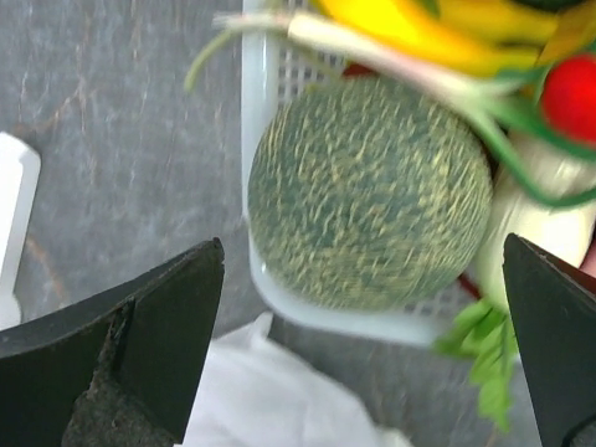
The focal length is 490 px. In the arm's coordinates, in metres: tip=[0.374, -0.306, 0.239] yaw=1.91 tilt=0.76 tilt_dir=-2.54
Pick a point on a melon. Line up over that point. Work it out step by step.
Melon: pixel (369, 190)
Going straight down, the gripper lands at: (390, 215)
Error right in the image: about -0.008 m
Error up in the image: about 0.009 m
Image right, in the arm's axes = (cos(yaw), sin(yaw)) = (cos(1.91), sin(1.91)) = (-0.333, 0.943)
Image up, in the arm's axes = (-sin(yaw), cos(yaw)) = (-0.943, -0.333)
Move = error right * image right + error up * image up = -0.008 * (-0.333, 0.943) + 0.009 * (-0.943, -0.333) = (-0.006, -0.011) m
New position = tip + move = (0.374, -0.306) + (-0.006, -0.011) = (0.368, -0.317) m
Distance to move = sqrt((-0.006)^2 + (-0.011)^2) = 0.013 m
Already lined up (within 0.02 m)? 0.013 < 0.02, so yes
